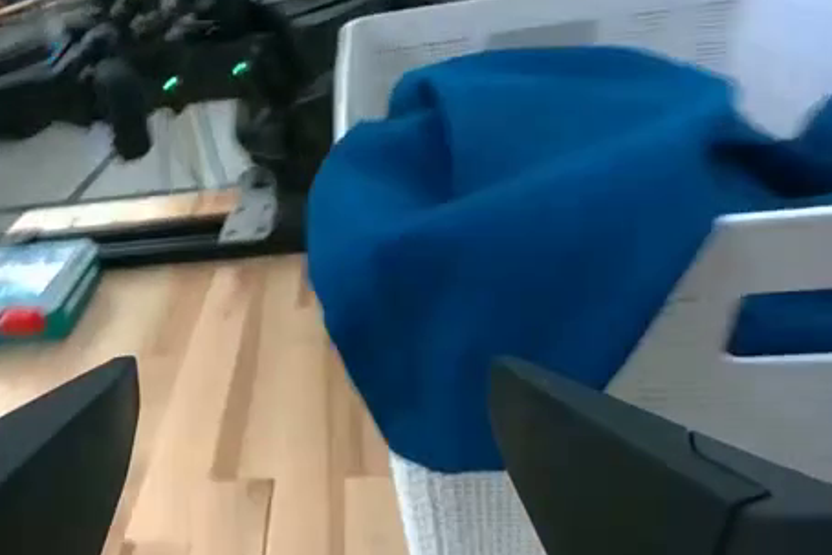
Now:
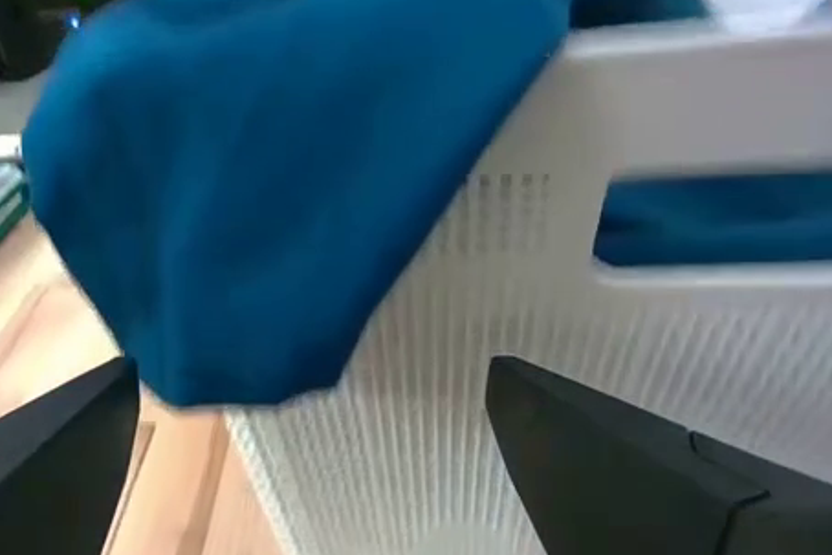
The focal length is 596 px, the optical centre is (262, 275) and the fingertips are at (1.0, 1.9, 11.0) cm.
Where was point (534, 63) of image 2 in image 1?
[699, 237]
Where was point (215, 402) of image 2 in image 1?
[472, 469]
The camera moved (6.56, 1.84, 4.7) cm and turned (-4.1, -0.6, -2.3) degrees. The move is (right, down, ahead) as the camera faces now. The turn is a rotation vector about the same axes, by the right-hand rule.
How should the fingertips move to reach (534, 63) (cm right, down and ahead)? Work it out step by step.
Same point in image 1: (699, 237)
Lens distortion: small
With the camera's turn undone = (699, 237) rotated by (4.1, 0.6, 2.3) degrees = (713, 211)
Parallax in x = 713 - 534 = 179 px
Pixels from centre = 713 - 262 = 451 px
Depth = (focal length * move right - pixels from centre * move ahead) / parallax = (596 * 6.56 - 451 * 4.7) / 179 = (3909.76 - 2119.7) / 179 = 1790.06 / 179 = 10.0 cm
Right of the camera = (x - centre x) * depth / focal length = (534 - 262) * 10.0 / 596 = 4.6 cm
Down from the camera = (y - centre y) * depth / focal length = (63 - 275) * 10.0 / 596 = -3.6 cm
From the fingertips = (right, down, depth) - fingertips = (4.6, -3.6, 10.0) - (1.0, 1.9, 11.0) = (3.6, -5.5, -1.0) cm
Between the fingers? no
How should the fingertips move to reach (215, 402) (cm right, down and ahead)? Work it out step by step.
Same point in image 1: (472, 469)
Lens distortion: small
With the camera's turn undone = (472, 469) rotated by (4.1, 0.6, 2.3) degrees = (468, 432)
Parallax in x = 468 - 215 = 253 px
Pixels from centre = 468 - 262 = 206 px
Depth = (focal length * move right - pixels from centre * move ahead) / parallax = (596 * 6.56 - 206 * 4.7) / 253 = (3909.76 - 968.2) / 253 = 2941.56 / 253 = 11.6 cm
Right of the camera = (x - centre x) * depth / focal length = (215 - 262) * 11.6 / 596 = -0.9 cm
Down from the camera = (y - centre y) * depth / focal length = (402 - 275) * 11.6 / 596 = 2.5 cm
From the fingertips = (right, down, depth) - fingertips = (-0.9, 2.5, 11.6) - (1.0, 1.9, 11.0) = (-1.9, 0.6, 0.6) cm
Between the fingers? yes
